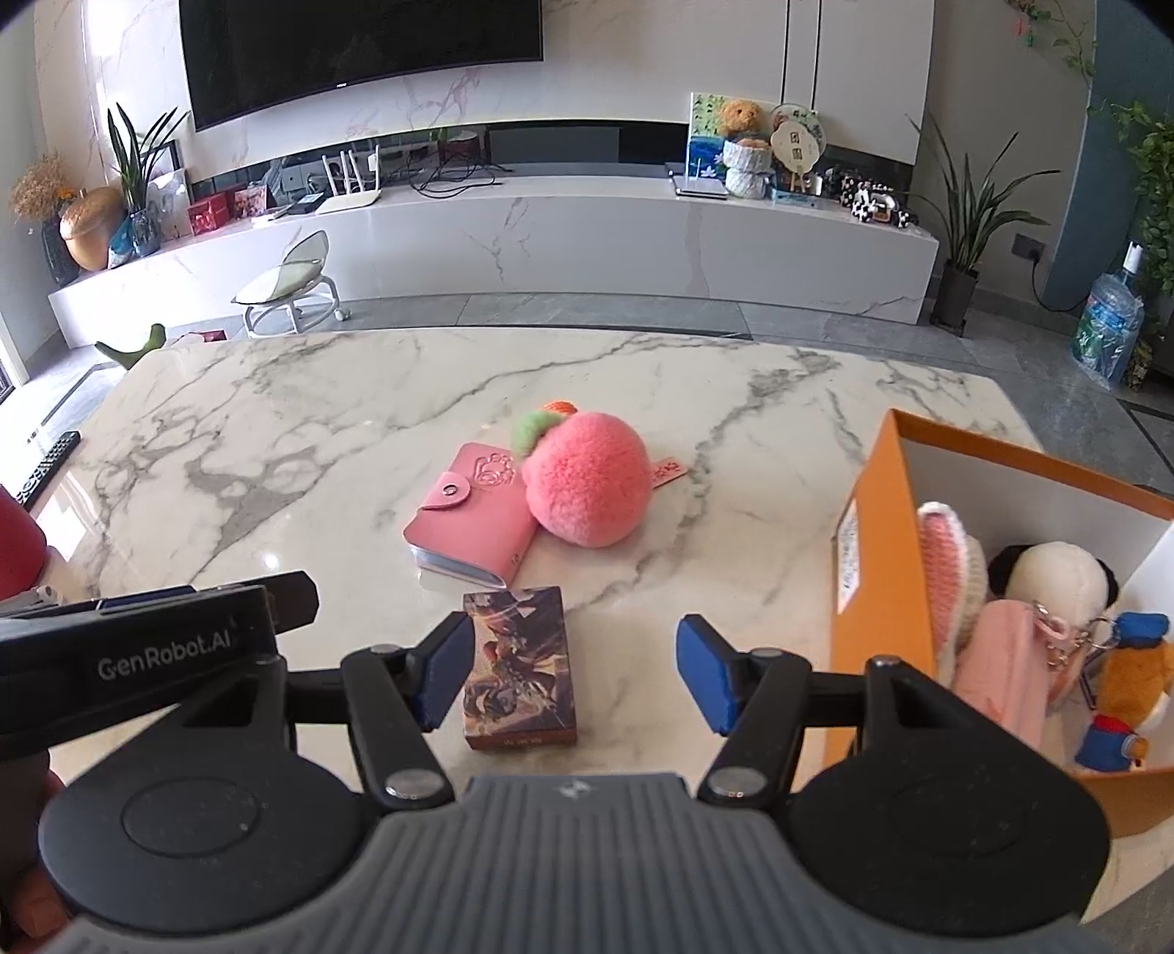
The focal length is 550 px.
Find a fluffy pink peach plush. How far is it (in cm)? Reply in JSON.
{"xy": [591, 485], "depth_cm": 31.0}
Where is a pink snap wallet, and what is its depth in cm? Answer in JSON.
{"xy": [474, 522], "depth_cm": 34.2}
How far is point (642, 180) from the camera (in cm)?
141.1
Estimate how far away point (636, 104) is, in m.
1.290
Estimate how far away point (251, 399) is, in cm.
48.3
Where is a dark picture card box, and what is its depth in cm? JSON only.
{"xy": [522, 676], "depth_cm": 26.3}
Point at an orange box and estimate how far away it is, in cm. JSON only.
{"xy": [874, 551], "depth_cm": 25.5}
